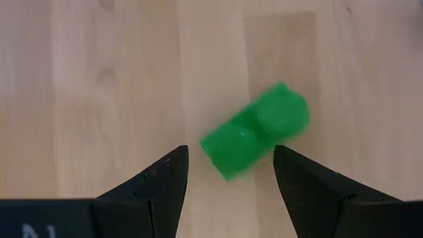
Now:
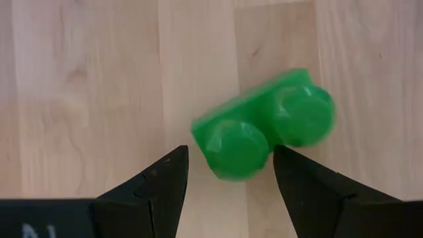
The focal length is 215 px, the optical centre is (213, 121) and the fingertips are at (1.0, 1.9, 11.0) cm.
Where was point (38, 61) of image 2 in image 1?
[73, 62]
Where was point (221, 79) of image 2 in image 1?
[233, 81]
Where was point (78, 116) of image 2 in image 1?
[108, 110]
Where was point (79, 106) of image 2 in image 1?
[108, 101]
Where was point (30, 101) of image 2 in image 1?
[67, 97]
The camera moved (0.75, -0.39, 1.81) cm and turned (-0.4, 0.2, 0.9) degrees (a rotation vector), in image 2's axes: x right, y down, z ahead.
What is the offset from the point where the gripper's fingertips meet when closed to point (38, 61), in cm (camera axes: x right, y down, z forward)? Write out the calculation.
Match in image 1: (73, 62)
Lens distortion: small
With the camera's turn undone = (73, 62) rotated by (0.4, -0.2, -0.9) degrees = (71, 62)
Shift in x = 71 − 38 = 33 px
Pixels from centre = 71 − 213 = -142 px
Depth = (focal length × move right − pixels from centre × move ahead) ÷ shift = (215 × 0.75 − (-142) × 1.81) ÷ 33 = (161.25 − (-257.02)) ÷ 33 = 418.27 ÷ 33 = 12.7 cm
Right of the camera ≈ -10.5 cm
Down from the camera ≈ -3.6 cm
From the fingertips = (right, down, depth) − fingertips = (-10.5, -3.6, 12.7) − (1.0, 1.9, 11.0) = (-11.5, -5.5, 1.7) cm
Would closing now pinch that exact spot? no
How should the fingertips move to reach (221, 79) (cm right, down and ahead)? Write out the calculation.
Match in image 1: (233, 81)
Lens distortion: small
With the camera's turn undone = (233, 81) rotated by (0.4, -0.2, -0.9) degrees = (232, 79)
Shift in x = 232 − 221 = 11 px
Pixels from centre = 232 − 213 = 19 px
Depth = (focal length × move right − pixels from centre × move ahead) ÷ shift = (215 × 0.75 − 19 × 1.81) ÷ 11 = (161.25 − 34.39) ÷ 11 = 126.86 ÷ 11 = 11.5 cm
Right of the camera = (x − centre x) × depth ÷ focal length = (221 − 213) × 11.5 ÷ 215 = 0.4 cm
Down from the camera = (y − centre y) × depth ÷ focal length = (79 − 121) × 11.5 ÷ 215 = -2.2 cm
From the fingertips = (right, down, depth) − fingertips = (0.4, -2.2, 11.5) − (1.0, 1.9, 11.0) = (-0.6, -4.1, 0.5) cm
Would closing now pinch that exact spot? no
